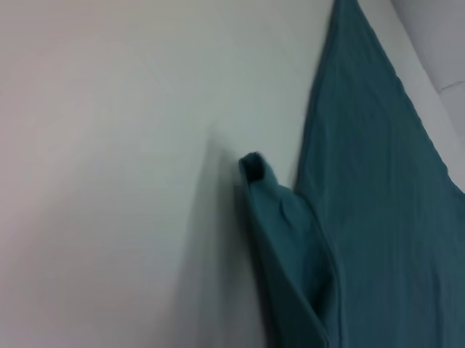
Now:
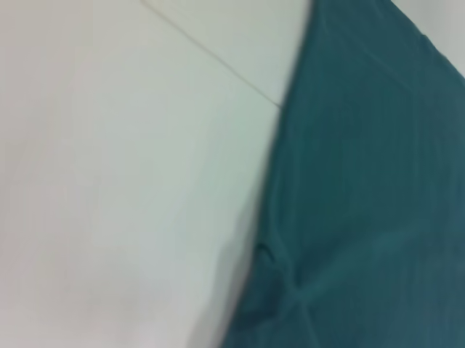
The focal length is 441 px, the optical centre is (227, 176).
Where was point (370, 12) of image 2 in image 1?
[366, 45]
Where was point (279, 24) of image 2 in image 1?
[309, 27]
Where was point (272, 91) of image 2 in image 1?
[305, 78]
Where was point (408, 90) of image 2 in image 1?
[389, 117]
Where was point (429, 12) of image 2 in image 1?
[399, 63]
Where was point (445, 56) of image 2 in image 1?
[411, 101]
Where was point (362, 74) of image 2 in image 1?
[362, 91]
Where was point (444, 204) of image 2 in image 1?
[412, 217]
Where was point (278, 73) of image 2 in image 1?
[309, 66]
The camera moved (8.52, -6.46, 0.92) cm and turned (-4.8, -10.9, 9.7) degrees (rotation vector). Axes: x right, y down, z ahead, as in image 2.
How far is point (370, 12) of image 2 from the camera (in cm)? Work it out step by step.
Same point in image 1: (366, 45)
Lens distortion: small
With the camera's turn undone = (366, 45) rotated by (4.8, 10.9, -9.7) degrees = (440, -41)
Shift in x = 440 - 370 = 70 px
Pixels from centre = 440 - 227 = 213 px
Depth = (focal length * move right - pixels from centre * move ahead) / shift = (441 * 8.52 - 213 * 0.92) / 70 = (3757.32 - 195.96) / 70 = 3561.36 / 70 = 50.9 cm
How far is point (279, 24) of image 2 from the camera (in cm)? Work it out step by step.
Same point in image 1: (309, 27)
Lens distortion: small
With the camera's turn undone = (309, 27) rotated by (4.8, 10.9, -9.7) degrees = (372, -45)
Shift in x = 372 - 279 = 93 px
Pixels from centre = 372 - 227 = 145 px
Depth = (focal length * move right - pixels from centre * move ahead) / shift = (441 * 8.52 - 145 * 0.92) / 93 = (3757.32 - 133.4) / 93 = 3623.92 / 93 = 39.0 cm
